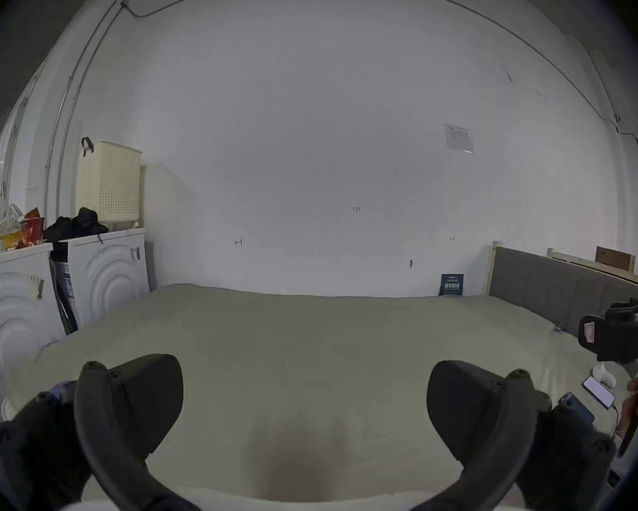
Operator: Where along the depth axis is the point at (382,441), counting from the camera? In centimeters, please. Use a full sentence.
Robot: The range from the camera to the point at (382,441) is 30.7 cm.
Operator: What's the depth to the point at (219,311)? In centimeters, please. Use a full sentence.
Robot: From the lens, the point at (219,311) is about 85.4 cm away.
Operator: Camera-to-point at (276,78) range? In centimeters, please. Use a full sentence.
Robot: Seen from the camera, the point at (276,78) lies at a depth of 100.4 cm.
